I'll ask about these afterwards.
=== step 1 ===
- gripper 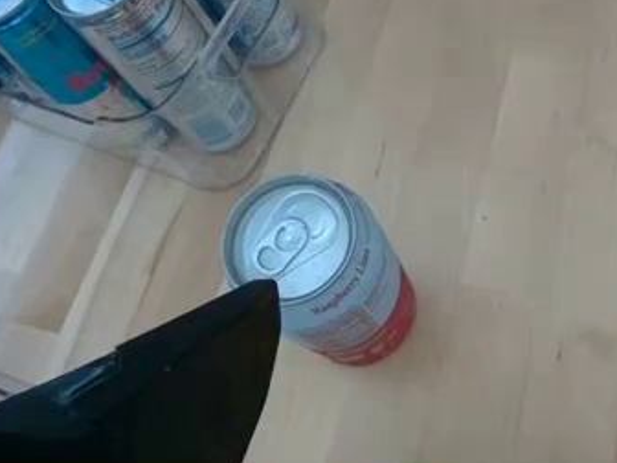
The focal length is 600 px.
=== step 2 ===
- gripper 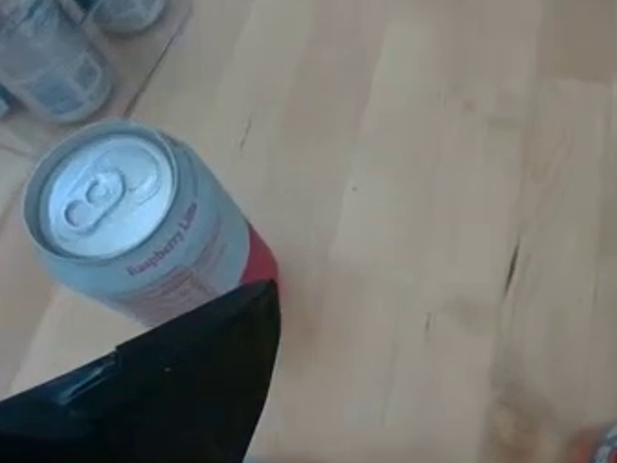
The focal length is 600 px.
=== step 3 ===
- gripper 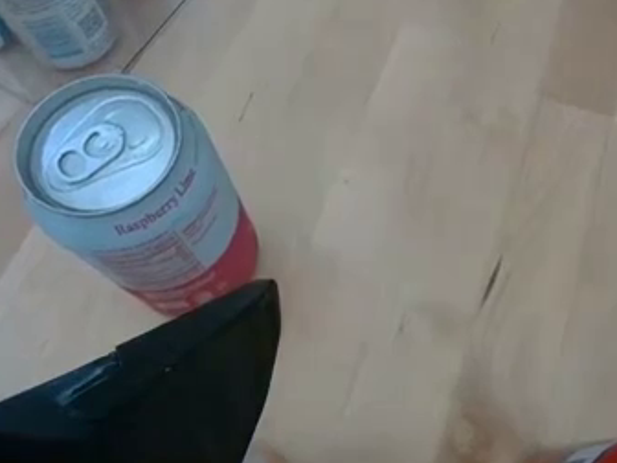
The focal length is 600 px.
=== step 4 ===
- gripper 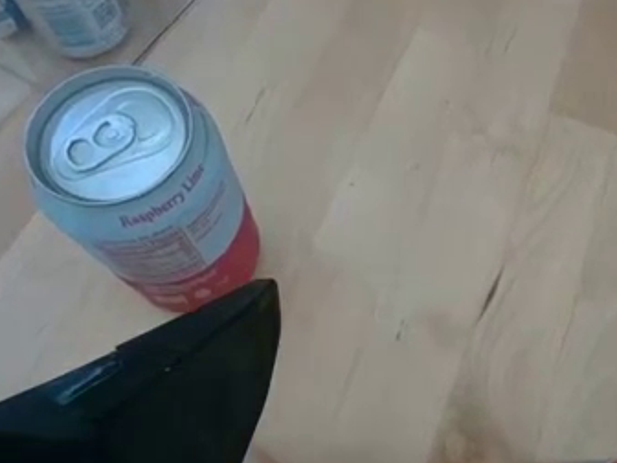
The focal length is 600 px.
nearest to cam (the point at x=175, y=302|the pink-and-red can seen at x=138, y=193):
the pink-and-red can seen at x=138, y=193
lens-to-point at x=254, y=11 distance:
38 cm
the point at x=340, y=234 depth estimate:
32 cm
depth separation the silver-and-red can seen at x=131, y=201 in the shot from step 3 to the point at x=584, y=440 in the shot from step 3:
6 cm
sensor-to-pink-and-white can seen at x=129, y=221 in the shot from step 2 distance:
22 cm
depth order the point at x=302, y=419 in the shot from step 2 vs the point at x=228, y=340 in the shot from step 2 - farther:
the point at x=302, y=419 in the shot from step 2
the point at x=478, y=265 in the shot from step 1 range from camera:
33 cm
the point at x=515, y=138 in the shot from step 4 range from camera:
34 cm
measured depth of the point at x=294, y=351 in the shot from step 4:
30 cm
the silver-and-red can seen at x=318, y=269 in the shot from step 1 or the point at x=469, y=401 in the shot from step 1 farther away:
the point at x=469, y=401 in the shot from step 1
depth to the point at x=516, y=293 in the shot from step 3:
30 cm
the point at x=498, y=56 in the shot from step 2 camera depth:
35 cm
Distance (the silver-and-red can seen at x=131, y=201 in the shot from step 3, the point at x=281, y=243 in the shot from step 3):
13 cm
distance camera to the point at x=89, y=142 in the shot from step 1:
45 cm
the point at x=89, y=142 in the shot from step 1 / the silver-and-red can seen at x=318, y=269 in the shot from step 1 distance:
28 cm
